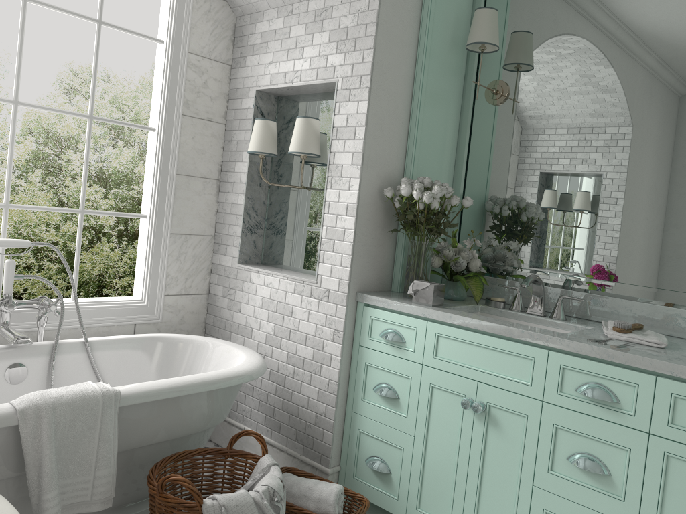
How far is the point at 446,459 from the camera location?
107 inches

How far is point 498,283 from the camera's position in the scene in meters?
3.35

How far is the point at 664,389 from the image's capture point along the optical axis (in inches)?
83.8

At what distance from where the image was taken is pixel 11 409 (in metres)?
2.04

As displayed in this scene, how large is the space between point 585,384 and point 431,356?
721 millimetres

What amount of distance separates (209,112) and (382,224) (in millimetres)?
1390

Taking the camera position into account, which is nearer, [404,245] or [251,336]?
[404,245]

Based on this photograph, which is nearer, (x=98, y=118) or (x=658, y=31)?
(x=658, y=31)

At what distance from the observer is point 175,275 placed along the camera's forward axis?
3.70 m

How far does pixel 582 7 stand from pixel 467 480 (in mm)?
2444

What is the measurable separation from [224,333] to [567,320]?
2.05m

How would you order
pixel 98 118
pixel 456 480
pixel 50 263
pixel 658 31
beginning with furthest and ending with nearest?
pixel 50 263 > pixel 98 118 > pixel 658 31 > pixel 456 480

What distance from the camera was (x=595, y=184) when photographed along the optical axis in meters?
3.03

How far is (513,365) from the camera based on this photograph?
2528 mm

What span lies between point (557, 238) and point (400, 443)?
52.9 inches

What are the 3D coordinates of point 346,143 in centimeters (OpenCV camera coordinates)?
(2, -47, 314)

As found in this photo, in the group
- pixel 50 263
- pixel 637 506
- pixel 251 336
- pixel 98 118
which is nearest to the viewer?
pixel 637 506

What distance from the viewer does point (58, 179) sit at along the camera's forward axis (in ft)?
26.5

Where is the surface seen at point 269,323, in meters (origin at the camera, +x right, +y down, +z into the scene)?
(-0.43, 0.54, 3.48)

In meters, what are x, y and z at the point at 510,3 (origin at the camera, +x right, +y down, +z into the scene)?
(0.96, -1.32, 3.41)

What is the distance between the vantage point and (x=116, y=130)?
8.59m

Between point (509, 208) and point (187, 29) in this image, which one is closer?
point (509, 208)

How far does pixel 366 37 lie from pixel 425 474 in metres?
2.19
